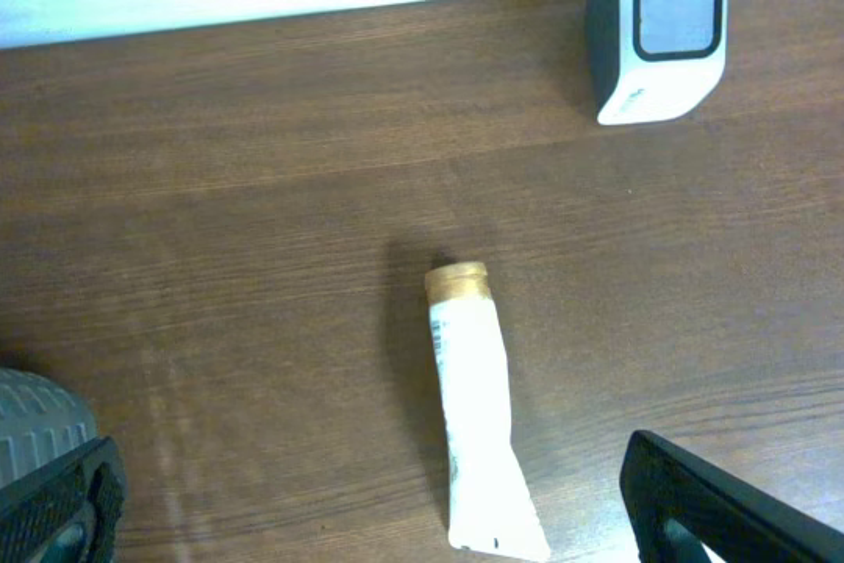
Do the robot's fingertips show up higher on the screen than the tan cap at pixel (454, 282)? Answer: no
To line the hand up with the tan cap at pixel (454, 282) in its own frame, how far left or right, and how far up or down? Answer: 5.7 cm to the right, 9.6 cm down
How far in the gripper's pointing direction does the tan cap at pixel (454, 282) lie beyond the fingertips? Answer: about 27.3 cm
